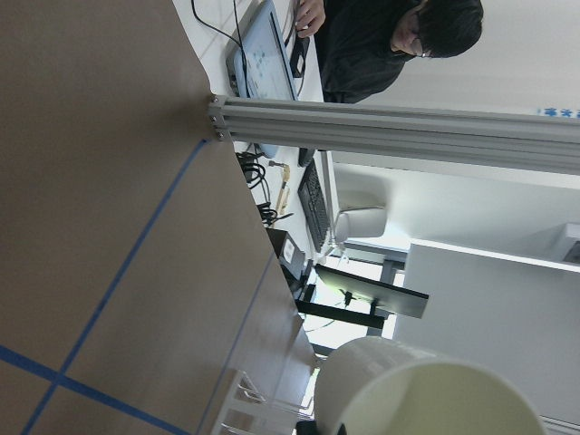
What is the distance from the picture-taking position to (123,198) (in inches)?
18.42

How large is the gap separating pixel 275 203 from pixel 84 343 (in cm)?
78.8

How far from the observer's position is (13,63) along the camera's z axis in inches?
12.94

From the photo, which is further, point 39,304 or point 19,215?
point 39,304

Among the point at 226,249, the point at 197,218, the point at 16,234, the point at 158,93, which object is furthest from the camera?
the point at 226,249

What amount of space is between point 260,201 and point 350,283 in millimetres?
355

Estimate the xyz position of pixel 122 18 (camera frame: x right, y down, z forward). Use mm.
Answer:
(-170, -204, 426)

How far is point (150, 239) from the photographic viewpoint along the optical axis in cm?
52.4

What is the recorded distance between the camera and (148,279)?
53.4 centimetres

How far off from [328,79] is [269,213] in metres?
0.786

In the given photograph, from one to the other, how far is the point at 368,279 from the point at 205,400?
0.550 meters

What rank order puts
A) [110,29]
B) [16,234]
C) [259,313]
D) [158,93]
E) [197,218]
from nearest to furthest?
[16,234] < [110,29] < [158,93] < [197,218] < [259,313]

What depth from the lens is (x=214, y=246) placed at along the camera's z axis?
0.680 m

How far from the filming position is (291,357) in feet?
4.034

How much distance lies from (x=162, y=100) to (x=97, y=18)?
12.1cm

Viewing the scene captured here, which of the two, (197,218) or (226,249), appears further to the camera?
(226,249)

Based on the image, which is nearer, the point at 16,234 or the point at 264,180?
the point at 16,234

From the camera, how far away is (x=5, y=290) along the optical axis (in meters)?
0.352

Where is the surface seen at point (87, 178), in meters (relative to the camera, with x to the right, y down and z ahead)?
(-0.201, -0.041, 0.416)

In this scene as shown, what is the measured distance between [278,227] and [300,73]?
0.434m

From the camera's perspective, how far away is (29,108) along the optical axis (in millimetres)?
347

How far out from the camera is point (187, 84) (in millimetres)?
542

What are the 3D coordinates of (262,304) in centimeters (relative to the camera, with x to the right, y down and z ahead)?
(-6.2, 18.5, 92.9)
